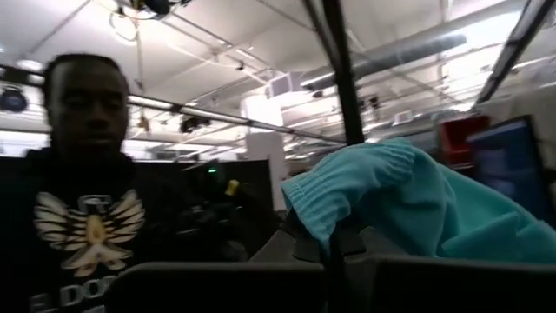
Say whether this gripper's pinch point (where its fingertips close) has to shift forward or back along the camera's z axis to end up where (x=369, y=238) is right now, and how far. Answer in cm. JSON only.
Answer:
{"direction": "back", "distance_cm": 4.1}

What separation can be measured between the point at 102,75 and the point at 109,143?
0.390ft

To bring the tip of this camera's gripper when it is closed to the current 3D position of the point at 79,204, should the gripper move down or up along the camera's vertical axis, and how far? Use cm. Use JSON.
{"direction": "down", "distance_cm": 5.8}

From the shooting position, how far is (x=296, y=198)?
9.2 centimetres

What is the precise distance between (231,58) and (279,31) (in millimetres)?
730

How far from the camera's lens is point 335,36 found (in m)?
0.568

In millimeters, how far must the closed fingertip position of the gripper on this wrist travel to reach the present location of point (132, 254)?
462

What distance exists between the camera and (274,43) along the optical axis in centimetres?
321.6

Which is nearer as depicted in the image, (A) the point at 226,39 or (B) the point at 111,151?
(B) the point at 111,151

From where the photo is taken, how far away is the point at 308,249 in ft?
0.218

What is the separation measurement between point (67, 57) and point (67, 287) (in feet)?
1.233

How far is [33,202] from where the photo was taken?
41.5 cm

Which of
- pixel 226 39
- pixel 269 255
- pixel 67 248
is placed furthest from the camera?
pixel 226 39

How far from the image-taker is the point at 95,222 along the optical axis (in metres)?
0.447

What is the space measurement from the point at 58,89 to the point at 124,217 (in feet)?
0.791

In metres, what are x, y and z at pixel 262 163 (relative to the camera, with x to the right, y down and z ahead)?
(-0.194, 0.066, 2.982)

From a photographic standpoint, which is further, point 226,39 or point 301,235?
point 226,39

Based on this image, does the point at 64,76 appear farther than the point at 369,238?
Yes

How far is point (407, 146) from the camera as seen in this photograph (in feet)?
0.357

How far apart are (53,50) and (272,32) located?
2194mm

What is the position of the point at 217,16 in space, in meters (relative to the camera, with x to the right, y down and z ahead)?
(-0.617, -1.378, 2.702)

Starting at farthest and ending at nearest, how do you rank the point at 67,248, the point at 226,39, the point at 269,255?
the point at 226,39 → the point at 67,248 → the point at 269,255

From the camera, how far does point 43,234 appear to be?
15.90 inches

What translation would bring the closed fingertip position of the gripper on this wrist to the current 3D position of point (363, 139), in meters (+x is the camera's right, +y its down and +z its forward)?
(0.151, -0.054, 0.435)

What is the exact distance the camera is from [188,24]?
2.757 m

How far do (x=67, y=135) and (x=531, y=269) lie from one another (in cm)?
57.8

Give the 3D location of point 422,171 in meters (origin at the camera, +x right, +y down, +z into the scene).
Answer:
(0.056, 0.006, 0.111)
